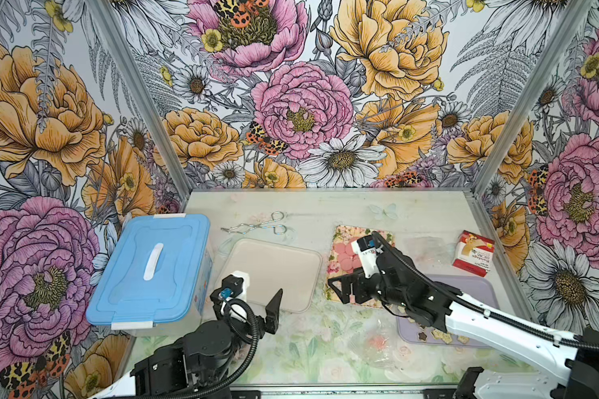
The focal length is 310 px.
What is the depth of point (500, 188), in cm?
113.7
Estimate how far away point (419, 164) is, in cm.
119.5
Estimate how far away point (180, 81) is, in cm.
93.6
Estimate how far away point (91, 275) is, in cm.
76.4
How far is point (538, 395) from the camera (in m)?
0.51
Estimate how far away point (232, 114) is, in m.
1.02
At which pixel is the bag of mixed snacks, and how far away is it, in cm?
(374, 346), 81.0 cm
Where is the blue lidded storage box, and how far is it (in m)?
(157, 279), 0.788 m
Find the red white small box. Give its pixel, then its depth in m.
(474, 252), 1.002 m
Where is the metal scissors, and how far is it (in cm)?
(276, 217), 115.6 cm
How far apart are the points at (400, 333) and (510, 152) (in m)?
0.74
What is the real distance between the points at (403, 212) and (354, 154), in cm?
28.8
